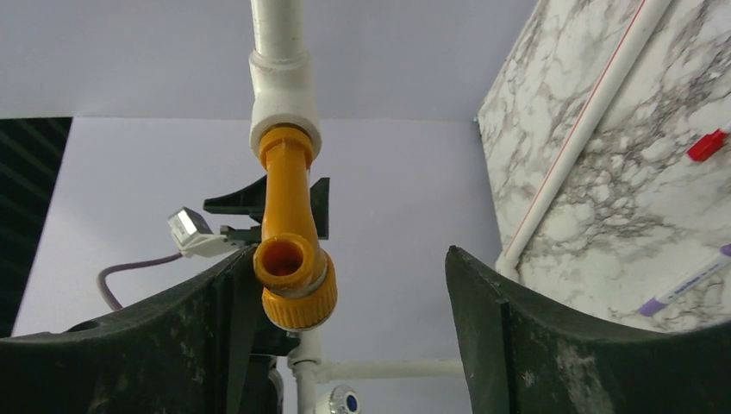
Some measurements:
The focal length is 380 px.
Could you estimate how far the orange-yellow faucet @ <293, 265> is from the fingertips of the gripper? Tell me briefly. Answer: Estimated at 2.6 centimetres.
